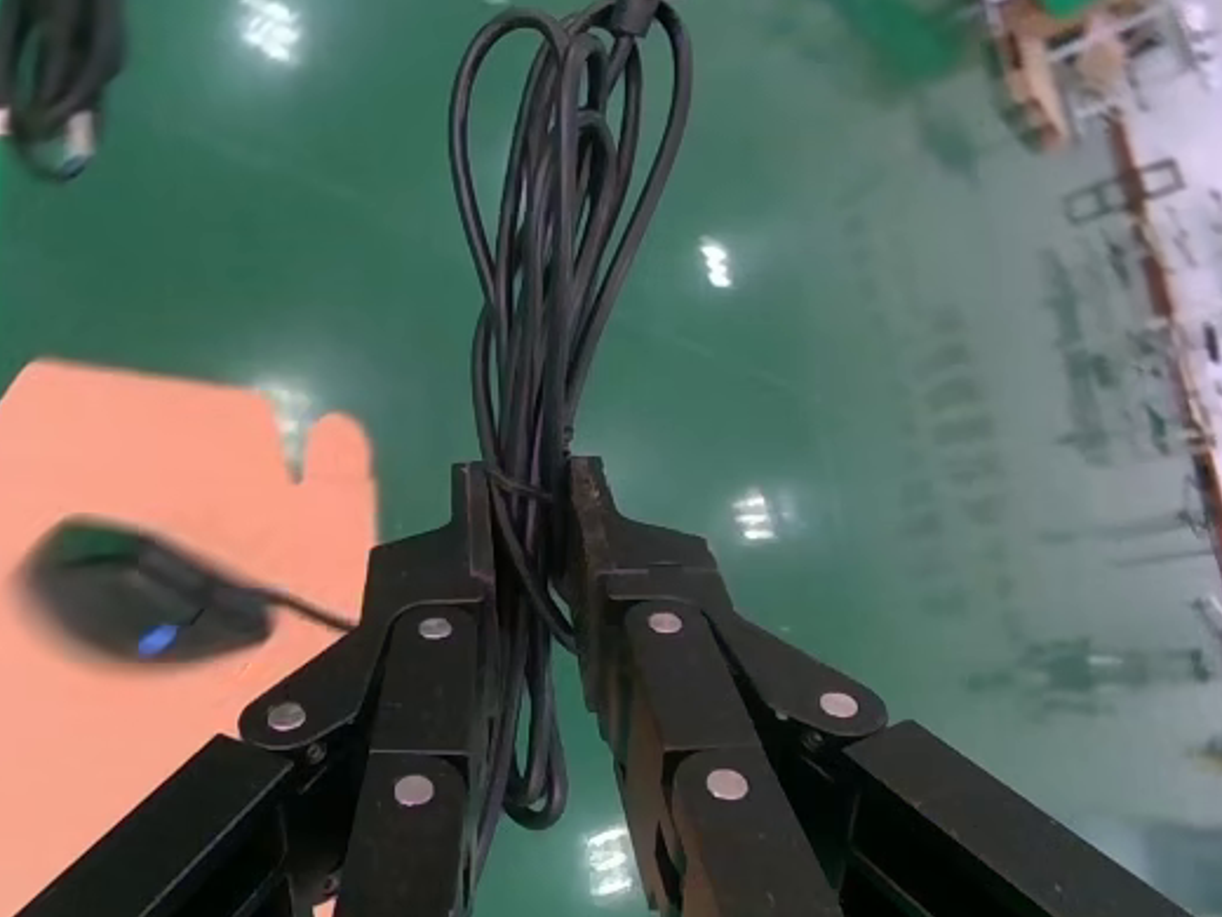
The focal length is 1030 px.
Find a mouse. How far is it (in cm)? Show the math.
Location: (130, 593)
Opposite edges: (35, 548), (239, 650)
Span in the image = sqrt((239 - 35)^2 + (650 - 548)^2) = 228 px
Actual span: about 11.2 cm
Distance from the camera = focal length * actual span / span in the image = 1030 * 11.2 / 228 = 50.6 cm
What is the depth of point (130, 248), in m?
0.611
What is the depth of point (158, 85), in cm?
65.1
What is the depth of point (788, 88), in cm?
157.6
